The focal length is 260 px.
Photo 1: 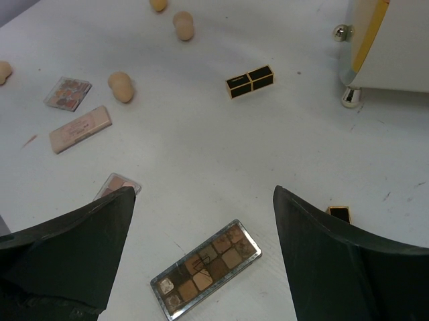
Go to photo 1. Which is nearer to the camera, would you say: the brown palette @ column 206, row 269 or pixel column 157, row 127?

The brown palette @ column 206, row 269 sits closer.

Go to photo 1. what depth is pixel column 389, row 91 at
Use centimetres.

Roughly 38 cm from the viewpoint.

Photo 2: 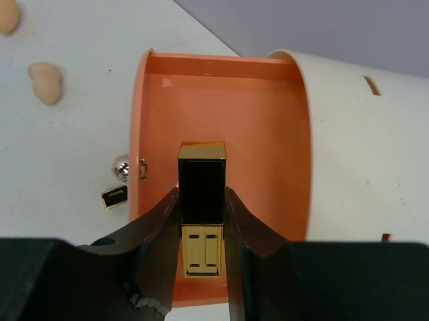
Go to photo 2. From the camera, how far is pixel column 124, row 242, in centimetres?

7 cm, roughly.

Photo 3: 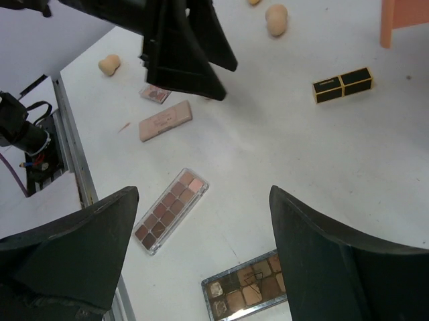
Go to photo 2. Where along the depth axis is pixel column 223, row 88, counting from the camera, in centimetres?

21 cm, roughly.

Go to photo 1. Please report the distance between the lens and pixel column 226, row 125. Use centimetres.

That's 40 cm.

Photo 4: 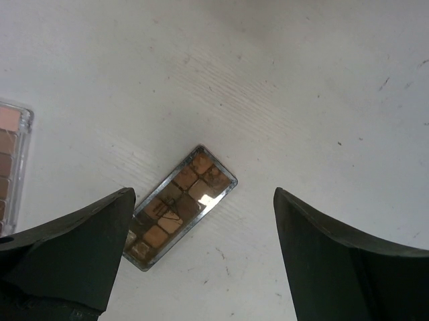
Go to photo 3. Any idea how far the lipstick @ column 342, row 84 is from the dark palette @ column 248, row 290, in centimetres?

That's roughly 29 cm.

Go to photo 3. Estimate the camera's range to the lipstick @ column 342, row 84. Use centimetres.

It's 36 cm away.

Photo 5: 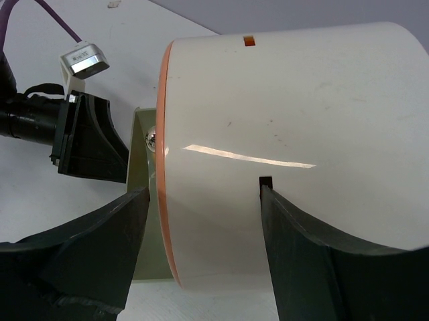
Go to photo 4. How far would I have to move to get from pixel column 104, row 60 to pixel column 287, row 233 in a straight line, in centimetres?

It comes to 20 cm.

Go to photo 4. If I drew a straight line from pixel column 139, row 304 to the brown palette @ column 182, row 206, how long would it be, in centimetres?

The distance is about 12 cm.

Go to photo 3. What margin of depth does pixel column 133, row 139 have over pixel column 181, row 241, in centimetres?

Depth difference is 14 cm.

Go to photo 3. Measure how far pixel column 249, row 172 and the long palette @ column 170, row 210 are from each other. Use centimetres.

~13 cm

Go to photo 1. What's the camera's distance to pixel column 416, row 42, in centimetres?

Around 24 cm.

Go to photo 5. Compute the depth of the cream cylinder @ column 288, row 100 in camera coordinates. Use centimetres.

That's 15 cm.

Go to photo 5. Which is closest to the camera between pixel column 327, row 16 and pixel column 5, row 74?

Looks like pixel column 5, row 74.

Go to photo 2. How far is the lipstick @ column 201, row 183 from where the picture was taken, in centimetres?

Maybe 13 cm.

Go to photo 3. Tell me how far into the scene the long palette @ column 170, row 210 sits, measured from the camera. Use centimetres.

39 cm or so.

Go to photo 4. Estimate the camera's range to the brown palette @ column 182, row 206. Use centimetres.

Close to 25 cm.

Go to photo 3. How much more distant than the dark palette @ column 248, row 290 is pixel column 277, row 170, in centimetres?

Looks like 6 cm.

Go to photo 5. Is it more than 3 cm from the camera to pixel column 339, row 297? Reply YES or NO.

YES

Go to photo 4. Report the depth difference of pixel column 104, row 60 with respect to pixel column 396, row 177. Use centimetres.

Estimated -5 cm.

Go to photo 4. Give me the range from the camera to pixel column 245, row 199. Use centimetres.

Around 26 cm.

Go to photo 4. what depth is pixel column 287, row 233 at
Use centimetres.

That's 12 cm.

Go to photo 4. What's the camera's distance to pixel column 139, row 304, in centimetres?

It's roughly 28 cm from the lens.

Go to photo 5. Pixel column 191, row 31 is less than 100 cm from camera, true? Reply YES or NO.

YES

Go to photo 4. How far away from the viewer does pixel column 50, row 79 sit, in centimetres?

Its depth is about 22 cm.

